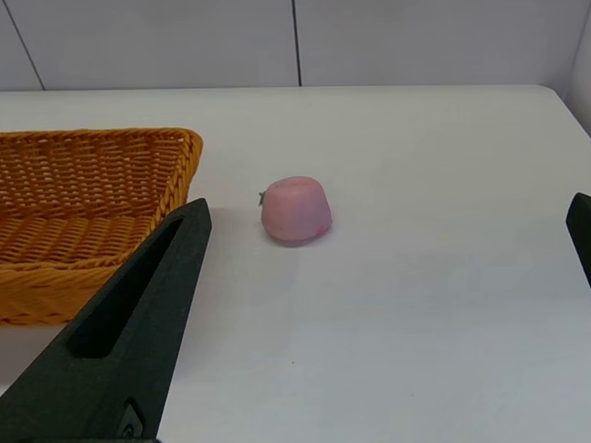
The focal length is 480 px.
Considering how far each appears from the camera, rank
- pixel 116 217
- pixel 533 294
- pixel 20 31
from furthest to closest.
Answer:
pixel 20 31, pixel 116 217, pixel 533 294

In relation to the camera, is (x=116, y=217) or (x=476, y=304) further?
(x=116, y=217)

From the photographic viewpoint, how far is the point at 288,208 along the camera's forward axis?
427mm

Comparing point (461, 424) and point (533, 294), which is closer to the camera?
point (461, 424)

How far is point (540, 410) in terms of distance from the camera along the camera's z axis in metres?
0.30

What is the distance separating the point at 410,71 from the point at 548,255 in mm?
377

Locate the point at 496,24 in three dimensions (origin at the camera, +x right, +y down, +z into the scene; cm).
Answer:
(27.8, -27.4, 63.9)

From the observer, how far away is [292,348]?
352 mm

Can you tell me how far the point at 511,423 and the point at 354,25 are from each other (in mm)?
545

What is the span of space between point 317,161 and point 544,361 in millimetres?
320

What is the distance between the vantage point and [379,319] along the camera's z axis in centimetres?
36.9

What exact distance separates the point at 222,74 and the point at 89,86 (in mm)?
218

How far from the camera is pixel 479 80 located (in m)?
0.69

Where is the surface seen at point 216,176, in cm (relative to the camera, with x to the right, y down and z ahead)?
(-8.9, -5.0, 53.5)

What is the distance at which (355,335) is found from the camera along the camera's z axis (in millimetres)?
359

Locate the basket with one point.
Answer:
(47, 135)

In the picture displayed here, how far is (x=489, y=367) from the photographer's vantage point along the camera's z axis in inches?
12.96

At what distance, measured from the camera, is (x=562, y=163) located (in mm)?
529
